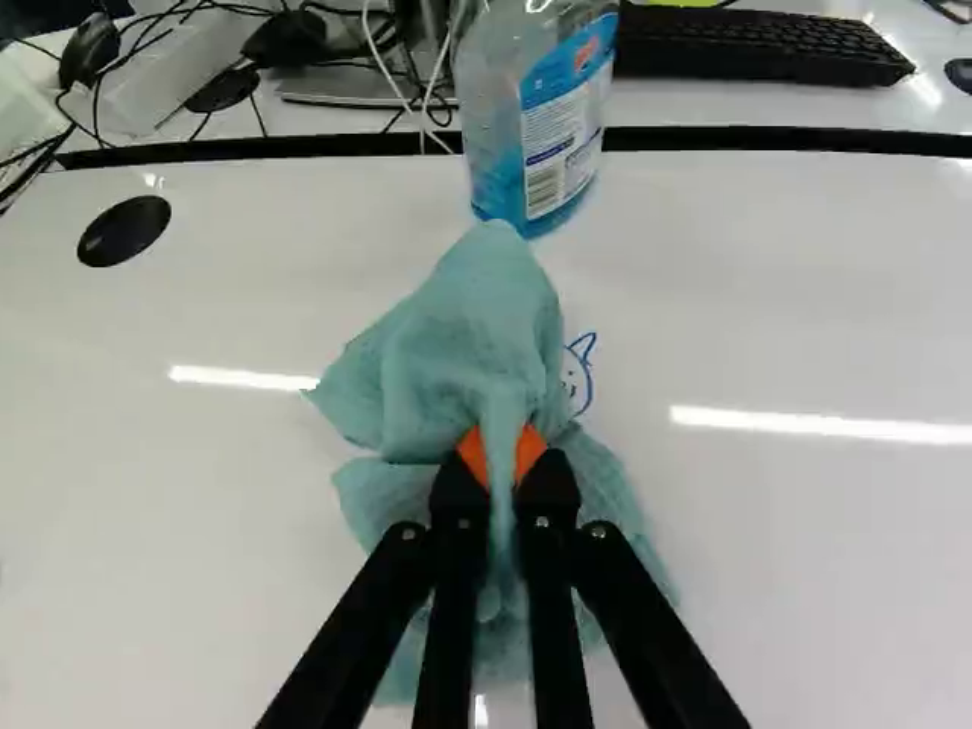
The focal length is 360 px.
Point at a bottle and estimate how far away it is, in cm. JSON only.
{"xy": [532, 67], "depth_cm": 18.9}
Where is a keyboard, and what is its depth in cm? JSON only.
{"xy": [662, 41], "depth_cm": 33.4}
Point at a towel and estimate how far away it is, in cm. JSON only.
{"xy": [467, 353], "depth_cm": 15.0}
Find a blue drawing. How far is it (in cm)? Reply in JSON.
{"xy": [574, 375], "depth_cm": 23.2}
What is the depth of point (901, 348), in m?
0.223
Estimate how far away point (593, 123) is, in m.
0.239
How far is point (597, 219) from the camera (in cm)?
28.8
